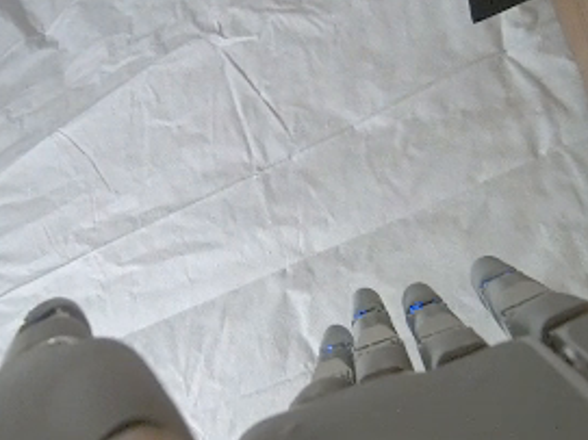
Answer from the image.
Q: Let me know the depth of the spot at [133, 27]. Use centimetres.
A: Roughly 72.3 cm.
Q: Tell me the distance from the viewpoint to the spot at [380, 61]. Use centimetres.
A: Looks like 57.8 cm.
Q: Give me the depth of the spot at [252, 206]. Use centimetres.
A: The camera is 59.6 cm from the spot at [252, 206].
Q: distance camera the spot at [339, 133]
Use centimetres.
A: 58.0 cm, roughly.
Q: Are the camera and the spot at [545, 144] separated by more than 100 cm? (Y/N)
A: N.
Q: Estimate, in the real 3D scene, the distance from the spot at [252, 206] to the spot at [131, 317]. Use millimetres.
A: Estimated: 217 mm.
